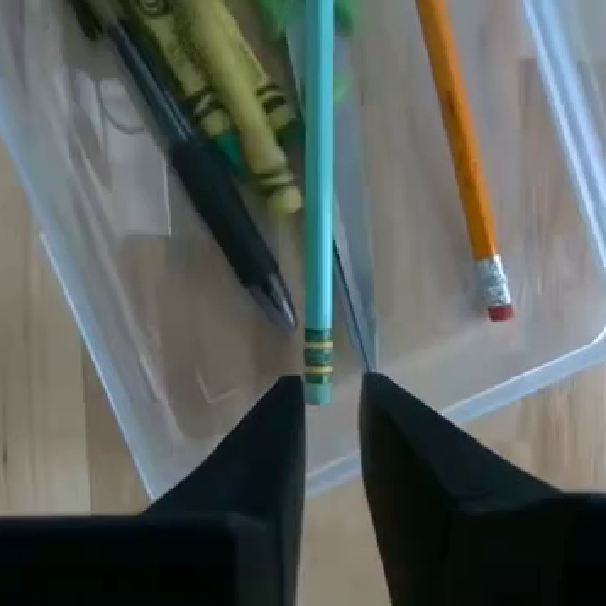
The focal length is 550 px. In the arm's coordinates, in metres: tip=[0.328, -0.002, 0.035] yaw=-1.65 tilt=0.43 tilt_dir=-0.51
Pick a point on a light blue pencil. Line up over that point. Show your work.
Light blue pencil: pixel (320, 298)
Spot straight below the gripper: (281, 376)
Gap right in the image ≈ 0.003 m
Gap up in the image ≈ 0.021 m
Image right, in the arm's axes = (cos(yaw), sin(yaw)) = (cos(-1.65), sin(-1.65)) = (-0.079, -0.997)
Image up, in the arm's axes = (-sin(yaw), cos(yaw)) = (0.997, -0.079)
Move = gap right × image right + gap up × image up = 0.003 × (-0.079, -0.997) + 0.021 × (0.997, -0.079) = (0.021, -0.005) m
Target = tip + move = (0.328, -0.002) + (0.021, -0.005) = (0.349, -0.007) m
Length of the move = √(0.021² + (-0.005)²) = 0.022 m
Lined up before moving (within 0.02 m)? 0.022 ≥ 0.02, so no
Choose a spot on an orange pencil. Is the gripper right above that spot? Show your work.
Orange pencil: pixel (440, 46)
Spot straight below the gripper: (281, 376)
Gap right in the image ≈ 0.041 m
Gap up in the image ≈ 0.092 m
Image right, in the arm's axes = (cos(yaw), sin(yaw)) = (cos(-1.65), sin(-1.65)) = (-0.079, -0.997)
Image up, in the arm's axes = (-sin(yaw), cos(yaw)) = (0.997, -0.079)
Move = gap right × image right + gap up × image up = 0.041 × (-0.079, -0.997) + 0.092 × (0.997, -0.079) = (0.088, -0.048) m
Target = tip + move = (0.328, -0.002) + (0.088, -0.048) = (0.416, -0.050) m
Length of the move = √(0.088² + (-0.048)²) = 0.100 m
Lined up (within 0.02 m)? 0.100 ≥ 0.02, so no
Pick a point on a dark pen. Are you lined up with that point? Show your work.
Dark pen: pixel (195, 163)
Spot straight below the gripper: (281, 376)
Gap right in the image ≈ -0.025 m
Gap up in the image ≈ 0.055 m
Image right, in the arm's axes = (cos(yaw), sin(yaw)) = (cos(-1.65), sin(-1.65)) = (-0.079, -0.997)
Image up, in the arm's axes = (-sin(yaw), cos(yaw)) = (0.997, -0.079)
Move = gap right × image right + gap up × image up = -0.025 × (-0.079, -0.997) + 0.055 × (0.997, -0.079) = (0.057, 0.021) m
Target = tip + move = (0.328, -0.002) + (0.057, 0.021) = (0.385, 0.019) m
Length of the move = √(0.057² + 0.021²) = 0.061 m
Lined up (within 0.02 m)? 0.061 ≥ 0.02, so no
